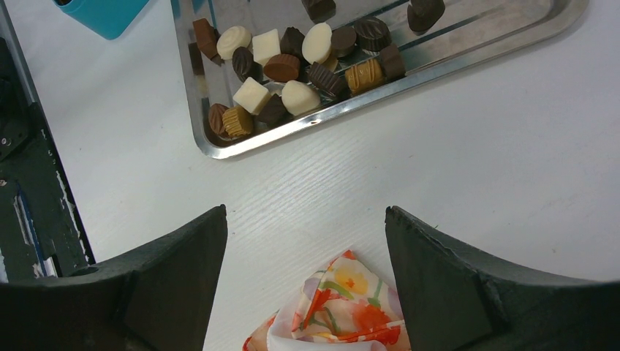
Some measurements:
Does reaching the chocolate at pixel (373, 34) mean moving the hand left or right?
Confirmed: right.
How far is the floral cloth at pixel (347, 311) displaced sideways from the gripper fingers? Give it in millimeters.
32 millimeters to the right, more or less.
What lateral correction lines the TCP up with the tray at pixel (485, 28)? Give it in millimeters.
Maybe 147 millimeters to the right.
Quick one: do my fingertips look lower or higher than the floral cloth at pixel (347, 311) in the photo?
The fingertips are higher in the photo.
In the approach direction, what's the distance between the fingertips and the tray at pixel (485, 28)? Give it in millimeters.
175 millimeters or so.
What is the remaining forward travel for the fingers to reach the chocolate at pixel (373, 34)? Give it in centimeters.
Around 18.3 centimeters forward.
